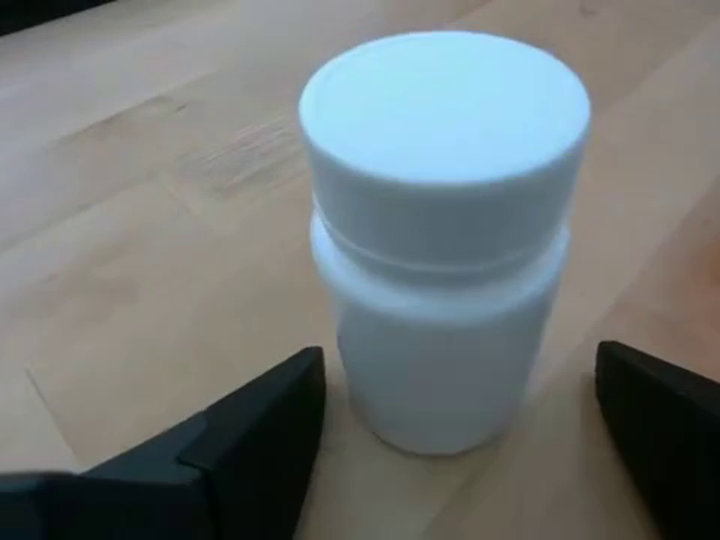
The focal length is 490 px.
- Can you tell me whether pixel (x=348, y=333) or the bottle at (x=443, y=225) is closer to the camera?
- The closer one is the bottle at (x=443, y=225).
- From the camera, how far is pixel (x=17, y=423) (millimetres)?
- About 107 mm.
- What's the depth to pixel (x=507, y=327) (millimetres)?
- The depth is 66 mm.
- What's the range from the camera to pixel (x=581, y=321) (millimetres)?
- The depth is 101 mm.
